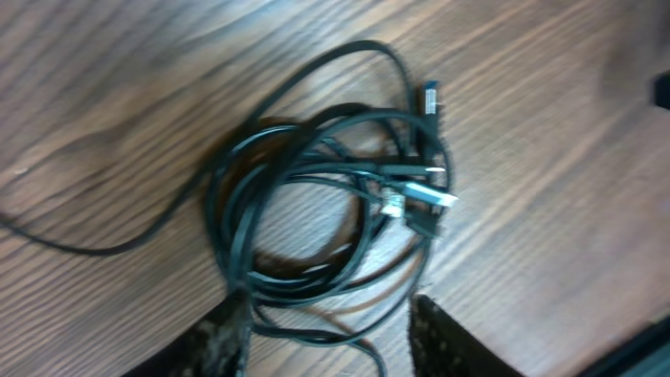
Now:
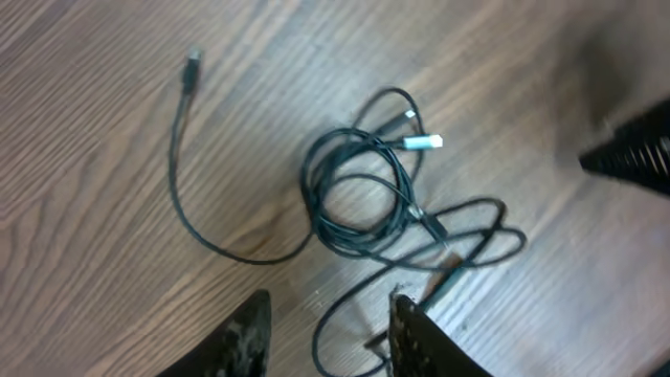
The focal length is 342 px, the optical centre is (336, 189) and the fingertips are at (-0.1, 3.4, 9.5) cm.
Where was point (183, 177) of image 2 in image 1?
out of view
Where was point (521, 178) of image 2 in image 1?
[545, 105]
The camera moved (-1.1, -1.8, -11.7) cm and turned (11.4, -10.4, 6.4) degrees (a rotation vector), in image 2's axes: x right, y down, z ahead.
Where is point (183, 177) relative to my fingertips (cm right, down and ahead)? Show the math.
Match in image 1: out of view, so can't triangulate
Depth by eye ≈ 26.9 cm
Right of the camera = (x - centre x) × depth / focal length = (183 - 336) × 26.9 / 342 = -12.0 cm
Down from the camera = (y - centre y) × depth / focal length = (177 - 189) × 26.9 / 342 = -0.9 cm
From the fingertips = (right, down, depth) - fingertips = (-12.0, -0.9, 26.9) - (-0.1, 3.4, 9.5) = (-11.9, -4.3, 17.4) cm
Would closing now pinch that exact spot? no
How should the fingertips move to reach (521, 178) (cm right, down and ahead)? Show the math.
Match in image 1: (545, 105)
Lens distortion: small
Without the rotation = (545, 105) rotated by (-11.4, 10.4, -6.4) degrees = (623, 140)
Shift in x = 623 - 521 = 102 px
Pixels from centre = 623 - 336 = 287 px
Depth = (focal length × move right - pixels from centre × move ahead) / shift = (342 × (-1.1) - 287 × (-11.7)) / 102 = (-376.2 - (-3357.9)) / 102 = 2981.7 / 102 = 29.2 cm
Right of the camera ≈ 16.0 cm
Down from the camera ≈ -0.9 cm
From the fingertips = (right, down, depth) - fingertips = (16.0, -0.9, 29.2) - (-0.1, 3.4, 9.5) = (16.1, -4.3, 19.7) cm
Would closing now pinch that exact spot? no
